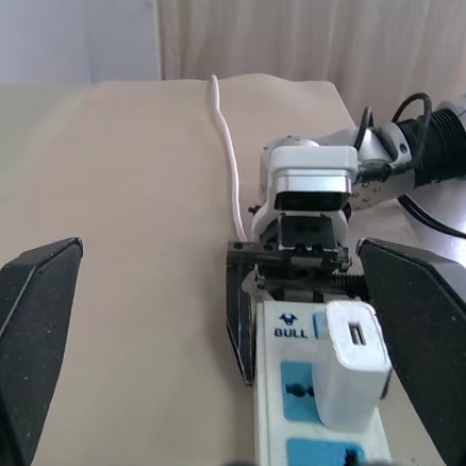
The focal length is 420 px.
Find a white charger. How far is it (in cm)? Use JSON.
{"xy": [352, 366], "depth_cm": 16.6}
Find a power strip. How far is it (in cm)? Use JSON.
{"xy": [293, 440], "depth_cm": 18.7}
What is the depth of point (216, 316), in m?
0.291
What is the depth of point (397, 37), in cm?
133.6
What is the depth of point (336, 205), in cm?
25.0
